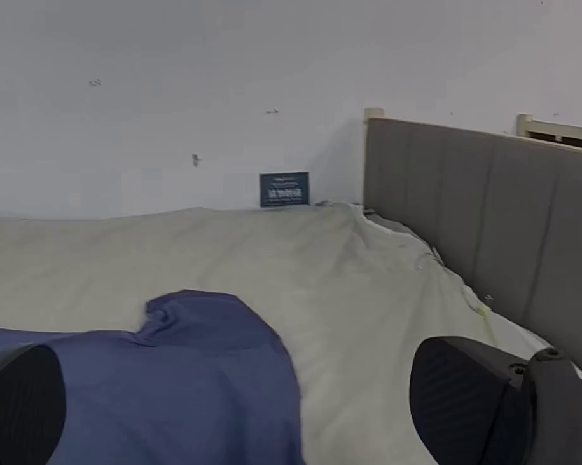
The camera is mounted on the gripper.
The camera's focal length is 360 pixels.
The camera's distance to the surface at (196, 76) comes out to 1087 mm.
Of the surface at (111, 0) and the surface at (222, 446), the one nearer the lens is the surface at (222, 446).
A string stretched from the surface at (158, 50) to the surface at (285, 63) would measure 437 mm.
